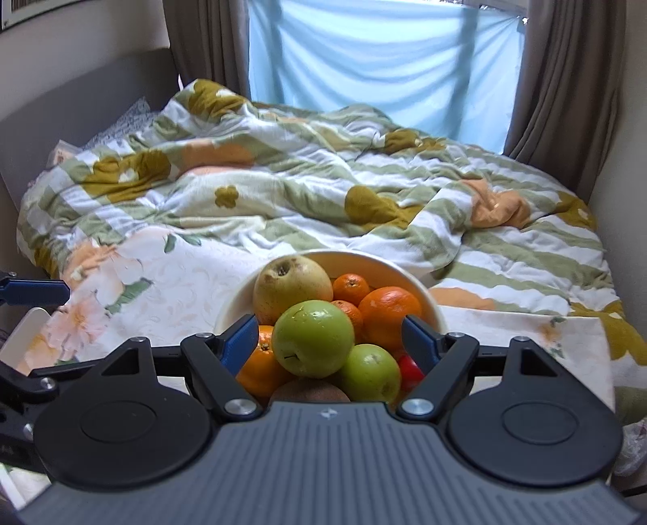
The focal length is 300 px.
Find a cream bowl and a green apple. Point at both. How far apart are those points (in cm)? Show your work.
Cream bowl: pixel (380, 272), depth ≈ 29.3 cm
Green apple: pixel (313, 336), depth ≈ 17.7 cm
Difference across the image ≈ 6.7 cm
Depth difference = 29.3 - 17.7 = 11.6 cm
Straight-line distance = √(difference across the image² + depth difference²) = √(6.7² + 11.6²) = 13.4 cm
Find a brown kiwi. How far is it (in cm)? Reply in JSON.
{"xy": [304, 389], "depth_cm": 17.2}
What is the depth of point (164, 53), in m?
1.159
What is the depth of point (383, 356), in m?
0.200
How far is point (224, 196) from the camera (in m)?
0.701
